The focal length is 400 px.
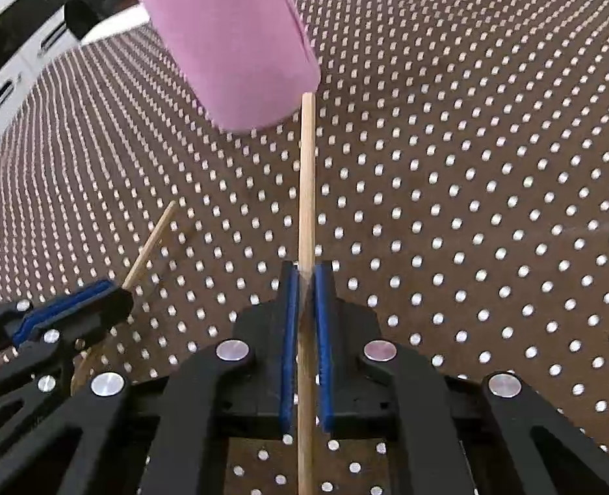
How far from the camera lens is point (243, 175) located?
0.218m

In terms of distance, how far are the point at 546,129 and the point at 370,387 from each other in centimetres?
15.9

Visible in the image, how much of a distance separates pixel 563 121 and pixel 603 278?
0.278ft

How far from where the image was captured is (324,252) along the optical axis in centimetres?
17.7

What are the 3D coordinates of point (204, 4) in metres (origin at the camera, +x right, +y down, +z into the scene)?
(-0.050, -0.116, 0.165)

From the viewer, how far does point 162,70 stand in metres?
0.327

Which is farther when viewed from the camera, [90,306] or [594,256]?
[90,306]

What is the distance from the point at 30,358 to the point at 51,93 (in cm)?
44.2

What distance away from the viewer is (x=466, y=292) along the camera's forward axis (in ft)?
0.479

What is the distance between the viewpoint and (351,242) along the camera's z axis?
0.175m

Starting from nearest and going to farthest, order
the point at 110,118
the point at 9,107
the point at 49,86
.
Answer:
1. the point at 110,118
2. the point at 49,86
3. the point at 9,107

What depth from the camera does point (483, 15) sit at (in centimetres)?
22.3

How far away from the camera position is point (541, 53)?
18.8cm

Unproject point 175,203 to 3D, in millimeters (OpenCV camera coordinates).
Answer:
(-75, -24, 224)

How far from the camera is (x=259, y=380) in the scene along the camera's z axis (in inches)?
3.13

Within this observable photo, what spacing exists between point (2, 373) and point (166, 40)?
18.7cm

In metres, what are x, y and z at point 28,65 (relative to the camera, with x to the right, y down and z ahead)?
(-0.921, -0.548, 0.990)

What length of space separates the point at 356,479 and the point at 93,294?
135 millimetres

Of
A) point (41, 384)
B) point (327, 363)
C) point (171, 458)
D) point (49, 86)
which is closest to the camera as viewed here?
point (171, 458)

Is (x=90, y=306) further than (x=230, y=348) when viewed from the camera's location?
Yes

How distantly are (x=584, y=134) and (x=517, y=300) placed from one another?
93mm

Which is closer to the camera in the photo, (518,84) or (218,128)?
(518,84)

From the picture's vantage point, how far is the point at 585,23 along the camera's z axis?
18.8 cm
